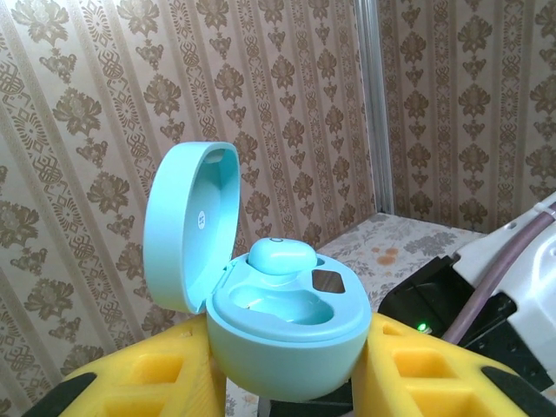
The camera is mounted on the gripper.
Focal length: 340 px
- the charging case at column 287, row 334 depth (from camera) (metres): 0.06
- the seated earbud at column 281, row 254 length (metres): 0.02
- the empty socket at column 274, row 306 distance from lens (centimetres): 9
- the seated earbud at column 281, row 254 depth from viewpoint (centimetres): 10
